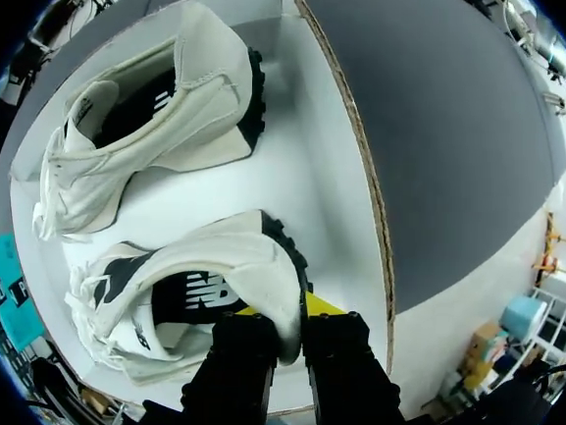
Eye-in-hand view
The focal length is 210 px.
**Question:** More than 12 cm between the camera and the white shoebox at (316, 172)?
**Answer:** Yes

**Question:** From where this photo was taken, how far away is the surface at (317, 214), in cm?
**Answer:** Around 17.4 cm

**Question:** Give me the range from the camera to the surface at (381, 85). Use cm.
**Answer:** Around 17.7 cm

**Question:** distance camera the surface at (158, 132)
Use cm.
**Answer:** Around 8.9 cm

